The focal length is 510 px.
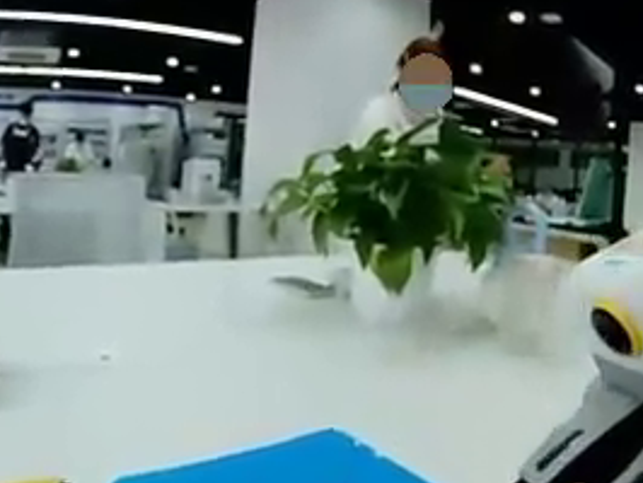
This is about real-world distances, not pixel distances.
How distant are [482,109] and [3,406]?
495.0 centimetres

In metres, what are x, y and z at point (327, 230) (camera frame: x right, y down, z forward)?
(0.010, -0.017, 0.813)

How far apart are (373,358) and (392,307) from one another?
18.8cm

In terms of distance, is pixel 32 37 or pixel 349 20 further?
pixel 32 37

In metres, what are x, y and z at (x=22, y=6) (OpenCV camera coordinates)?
(-2.848, -2.256, 3.887)

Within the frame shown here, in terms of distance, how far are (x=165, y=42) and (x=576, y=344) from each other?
5.130 m

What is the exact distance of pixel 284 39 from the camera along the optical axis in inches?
132.31

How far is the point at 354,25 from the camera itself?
10.138 ft

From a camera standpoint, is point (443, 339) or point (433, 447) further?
point (443, 339)

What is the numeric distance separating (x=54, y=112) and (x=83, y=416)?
5130 millimetres

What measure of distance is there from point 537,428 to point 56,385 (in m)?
0.501

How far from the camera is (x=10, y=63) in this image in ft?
14.253

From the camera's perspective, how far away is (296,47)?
3230 mm

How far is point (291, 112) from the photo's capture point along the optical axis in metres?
3.252

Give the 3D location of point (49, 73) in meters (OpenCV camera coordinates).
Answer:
(-2.828, -1.752, 4.567)

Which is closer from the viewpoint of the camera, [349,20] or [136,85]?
[349,20]

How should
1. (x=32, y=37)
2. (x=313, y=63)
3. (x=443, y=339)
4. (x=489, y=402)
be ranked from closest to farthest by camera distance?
(x=489, y=402)
(x=443, y=339)
(x=313, y=63)
(x=32, y=37)

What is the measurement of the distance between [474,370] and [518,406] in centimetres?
10.8

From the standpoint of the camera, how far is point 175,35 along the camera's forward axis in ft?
15.959

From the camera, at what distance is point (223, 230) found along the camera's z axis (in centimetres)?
387.4

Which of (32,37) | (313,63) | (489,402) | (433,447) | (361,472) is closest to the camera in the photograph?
(361,472)

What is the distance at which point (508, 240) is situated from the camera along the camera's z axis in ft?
2.646

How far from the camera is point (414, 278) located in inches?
31.22
